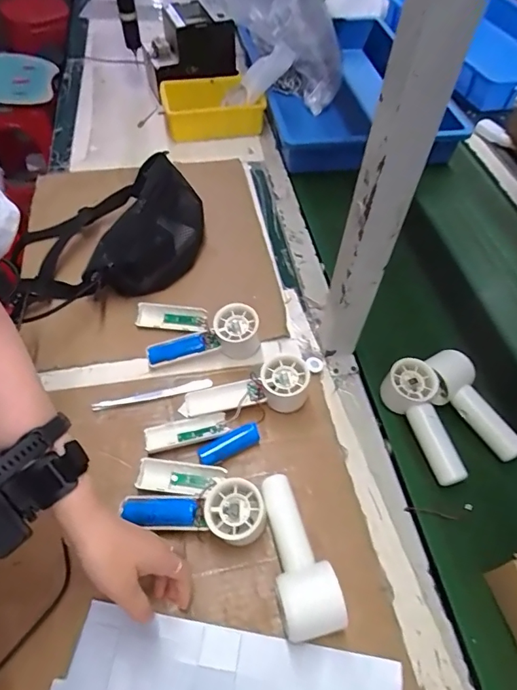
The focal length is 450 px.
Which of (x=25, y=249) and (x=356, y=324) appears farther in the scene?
(x=25, y=249)

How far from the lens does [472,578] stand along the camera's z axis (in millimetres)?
481

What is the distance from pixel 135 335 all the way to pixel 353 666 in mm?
457

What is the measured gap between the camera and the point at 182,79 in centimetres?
88.1

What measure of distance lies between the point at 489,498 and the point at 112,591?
0.414 meters

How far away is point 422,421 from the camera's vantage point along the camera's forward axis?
0.538 metres

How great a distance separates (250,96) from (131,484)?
744mm

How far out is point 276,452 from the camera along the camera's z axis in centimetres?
53.0

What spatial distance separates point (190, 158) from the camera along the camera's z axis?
0.895 metres

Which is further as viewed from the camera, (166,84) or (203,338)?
(166,84)

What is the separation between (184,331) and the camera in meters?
0.620

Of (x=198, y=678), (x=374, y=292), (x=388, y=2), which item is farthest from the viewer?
(x=388, y=2)

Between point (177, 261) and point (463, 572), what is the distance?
0.548m

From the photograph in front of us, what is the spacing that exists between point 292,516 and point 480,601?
0.712 ft

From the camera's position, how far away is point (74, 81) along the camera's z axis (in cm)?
104.6

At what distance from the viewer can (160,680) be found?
40.1 centimetres

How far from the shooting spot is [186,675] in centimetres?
40.4

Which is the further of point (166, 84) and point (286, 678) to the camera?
point (166, 84)

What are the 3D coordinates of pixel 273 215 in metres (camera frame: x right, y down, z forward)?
(0.026, -0.223, 0.775)

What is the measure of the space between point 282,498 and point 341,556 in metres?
0.083

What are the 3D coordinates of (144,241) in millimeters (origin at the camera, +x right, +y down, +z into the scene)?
(-161, -145, 637)

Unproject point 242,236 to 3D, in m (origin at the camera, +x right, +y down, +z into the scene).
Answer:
(-0.027, -0.185, 0.772)

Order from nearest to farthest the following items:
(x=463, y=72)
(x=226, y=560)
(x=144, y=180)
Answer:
(x=226, y=560), (x=144, y=180), (x=463, y=72)
